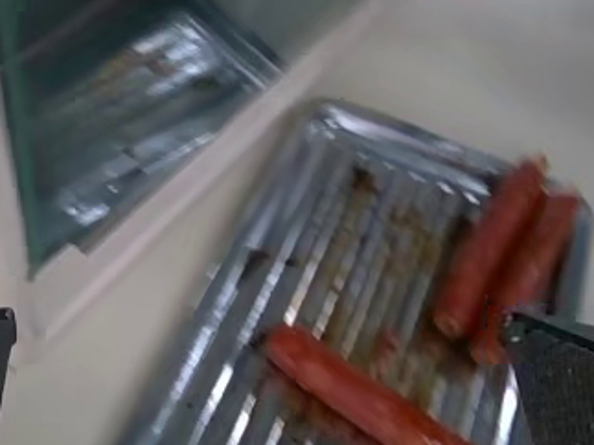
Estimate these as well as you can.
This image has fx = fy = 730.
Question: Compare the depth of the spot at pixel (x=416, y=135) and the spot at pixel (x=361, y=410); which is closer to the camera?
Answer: The spot at pixel (x=361, y=410).

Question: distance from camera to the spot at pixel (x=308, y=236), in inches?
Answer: Approx. 11.9 inches.

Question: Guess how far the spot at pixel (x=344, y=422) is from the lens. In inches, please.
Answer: Approx. 10.0 inches.

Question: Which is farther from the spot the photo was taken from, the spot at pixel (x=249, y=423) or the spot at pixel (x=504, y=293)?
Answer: The spot at pixel (x=504, y=293).

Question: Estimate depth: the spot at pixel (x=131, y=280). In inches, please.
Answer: Approx. 10.7 inches.

